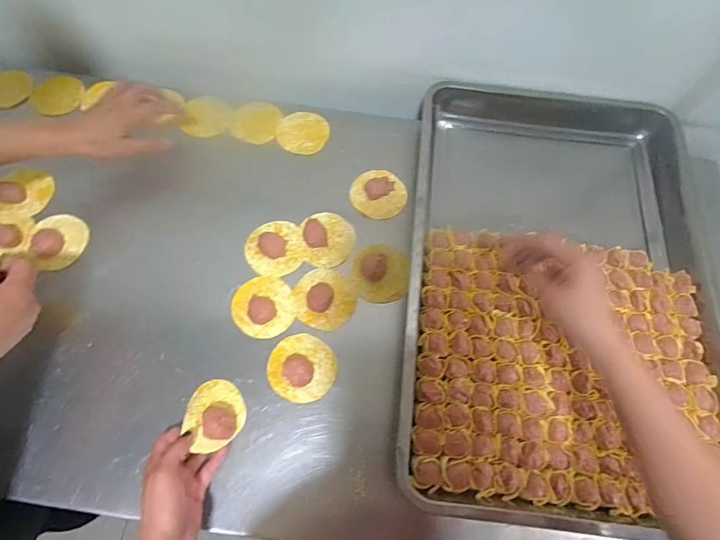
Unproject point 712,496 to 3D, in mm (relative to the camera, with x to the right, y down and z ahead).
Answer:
(247, 159, 280)

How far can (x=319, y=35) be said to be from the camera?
83.5cm

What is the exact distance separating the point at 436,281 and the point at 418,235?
0.065 meters

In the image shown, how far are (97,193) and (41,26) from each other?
0.937ft

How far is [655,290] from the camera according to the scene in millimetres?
520

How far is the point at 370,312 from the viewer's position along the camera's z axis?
0.530 metres

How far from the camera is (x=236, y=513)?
1.436 ft

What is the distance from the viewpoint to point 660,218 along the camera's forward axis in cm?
58.9

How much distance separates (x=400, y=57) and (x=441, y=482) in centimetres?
81.0

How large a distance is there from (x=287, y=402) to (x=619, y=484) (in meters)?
0.379

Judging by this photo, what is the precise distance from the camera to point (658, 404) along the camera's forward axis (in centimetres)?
30.8

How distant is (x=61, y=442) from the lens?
458 mm

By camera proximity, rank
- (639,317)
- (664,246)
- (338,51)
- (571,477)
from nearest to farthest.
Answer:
(571,477) < (639,317) < (664,246) < (338,51)

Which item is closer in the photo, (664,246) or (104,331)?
(104,331)

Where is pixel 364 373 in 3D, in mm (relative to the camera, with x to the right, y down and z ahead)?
(6, 130, 501)

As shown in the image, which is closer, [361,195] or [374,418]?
[374,418]

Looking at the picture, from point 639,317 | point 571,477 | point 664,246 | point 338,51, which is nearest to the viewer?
point 571,477

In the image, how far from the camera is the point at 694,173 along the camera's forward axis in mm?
566

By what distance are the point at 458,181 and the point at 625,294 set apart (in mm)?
412

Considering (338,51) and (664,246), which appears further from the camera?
(338,51)

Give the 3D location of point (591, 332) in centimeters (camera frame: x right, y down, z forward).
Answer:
(20.1, 5.4, 34.7)

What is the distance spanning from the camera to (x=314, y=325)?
520 mm

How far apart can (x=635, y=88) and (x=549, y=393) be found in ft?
1.819
